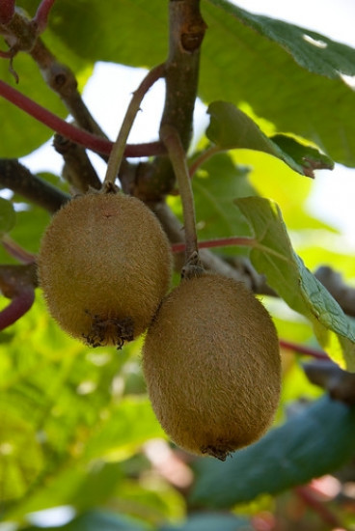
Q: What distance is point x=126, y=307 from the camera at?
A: ~40.4 centimeters
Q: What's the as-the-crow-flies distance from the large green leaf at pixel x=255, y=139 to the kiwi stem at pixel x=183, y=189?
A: ~3.4 centimeters
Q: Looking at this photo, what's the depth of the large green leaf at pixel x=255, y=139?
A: ~45.9 centimeters
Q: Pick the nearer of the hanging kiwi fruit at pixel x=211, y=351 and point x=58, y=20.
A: the hanging kiwi fruit at pixel x=211, y=351
